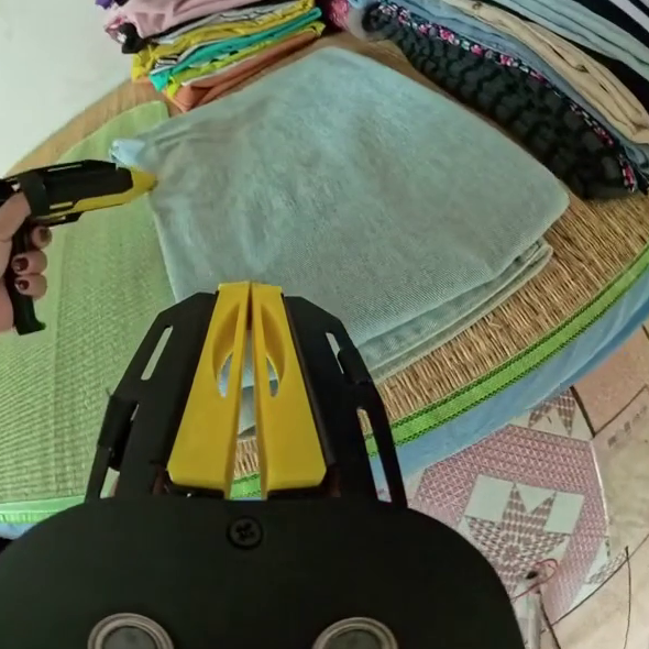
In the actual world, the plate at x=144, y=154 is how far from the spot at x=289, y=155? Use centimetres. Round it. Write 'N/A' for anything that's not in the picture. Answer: N/A
what is distance of the blue long pants at x=349, y=193 to the camera
Use centimetres. Round it. Write 'N/A' for anything that's not in the picture. Answer: 29 cm
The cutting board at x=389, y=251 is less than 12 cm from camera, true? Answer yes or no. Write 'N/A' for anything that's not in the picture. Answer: N/A
